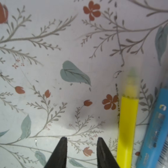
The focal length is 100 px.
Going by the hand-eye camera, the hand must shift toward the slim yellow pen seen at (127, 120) up.
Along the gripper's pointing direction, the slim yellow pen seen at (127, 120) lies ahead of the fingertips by 0.4 inches.
